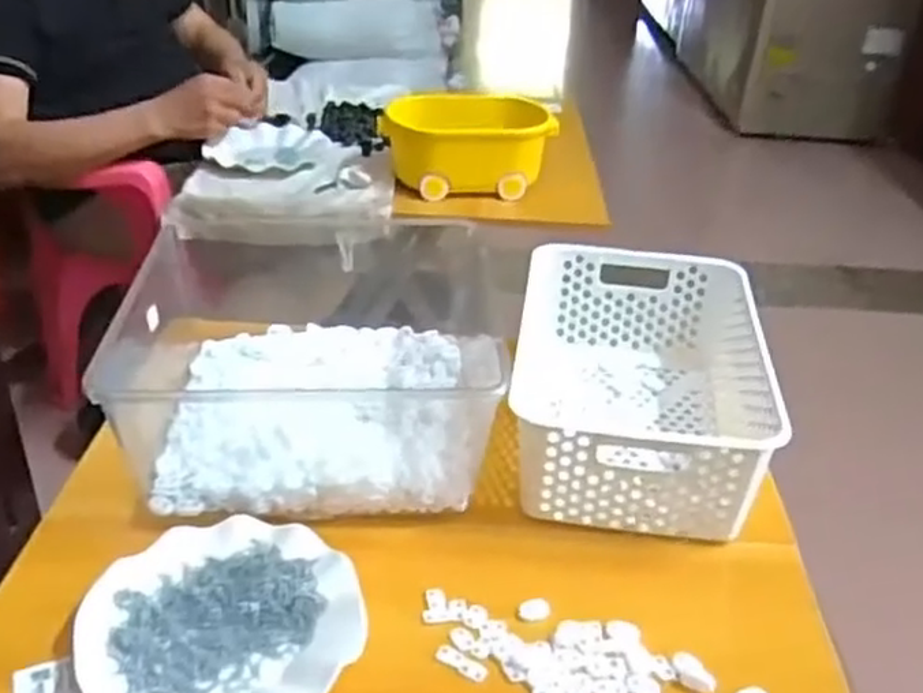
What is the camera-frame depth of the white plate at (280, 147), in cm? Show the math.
Edge pixels: (201, 147), (342, 147)
True span parallel to the image plane ≈ 21.3 cm
Span in pixels = 342 - 201 = 141 px
Focal length ≈ 910 px
Depth = focal length * true span / span in pixels = 910 * 21.3 / 141 = 137.5 cm
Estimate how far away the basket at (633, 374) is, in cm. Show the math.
Edge pixels: (650, 251), (650, 534)
True span parallel to the image plane ≈ 25.3 cm
Span in pixels = 534 - 251 = 283 px
Depth = focal length * true span / span in pixels = 910 * 25.3 / 283 = 81.4 cm
